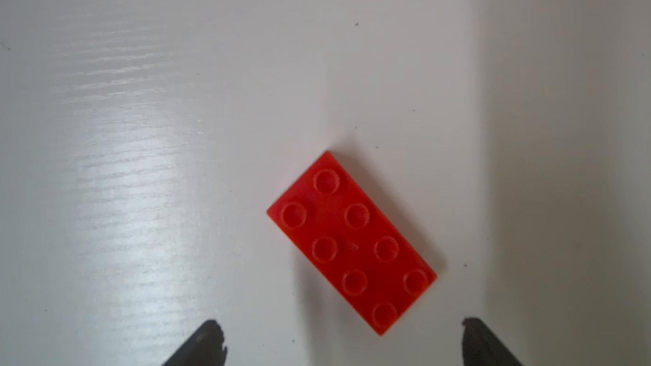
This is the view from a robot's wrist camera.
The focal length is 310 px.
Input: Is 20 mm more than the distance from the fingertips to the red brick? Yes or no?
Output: no
